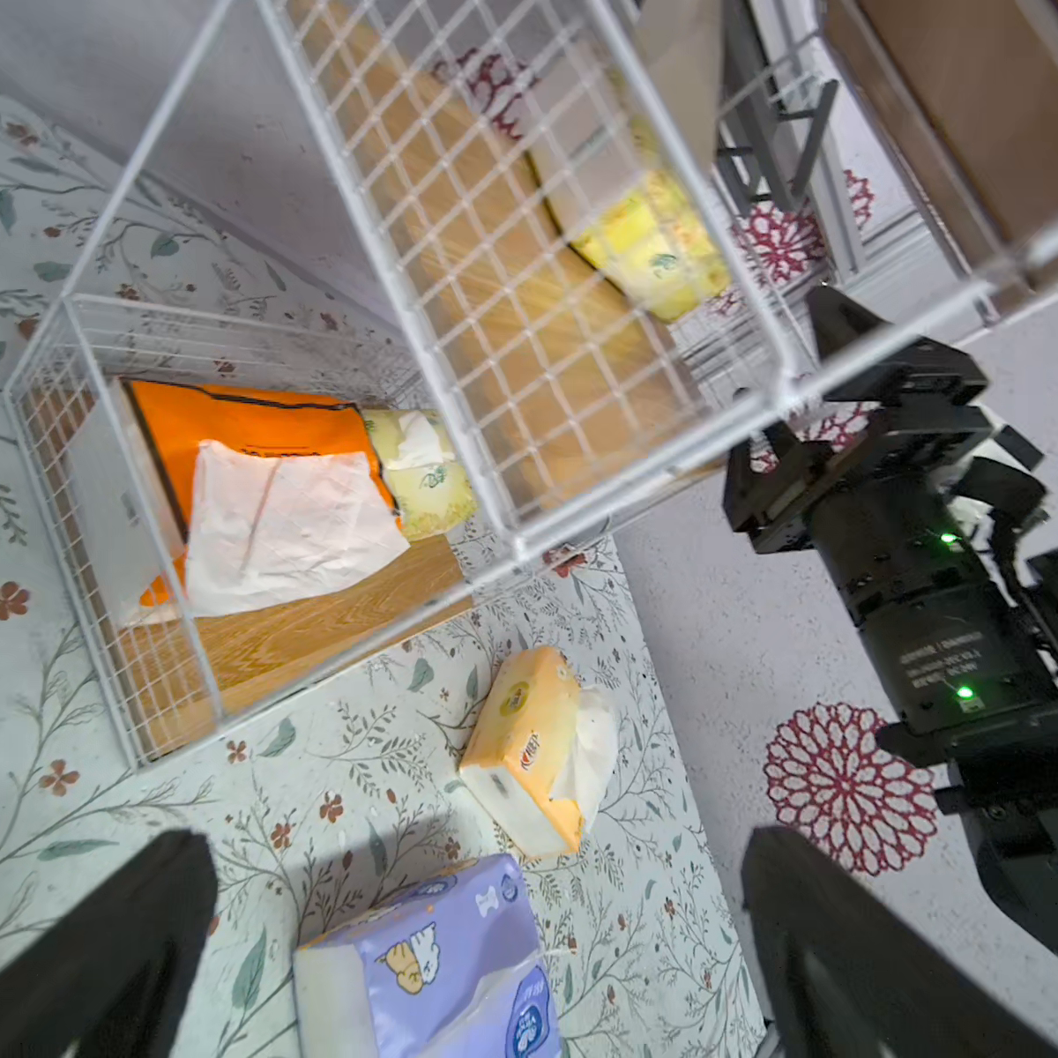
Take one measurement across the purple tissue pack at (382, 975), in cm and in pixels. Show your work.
True size: about 13.5 cm
Opposite edges: (295, 988), (540, 953)
Apparent size = sqrt((540 - 295)^2 + (988 - 953)^2) = 247 px
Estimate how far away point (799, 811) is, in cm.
72.6
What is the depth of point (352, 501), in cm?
34.0
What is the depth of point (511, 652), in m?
0.549
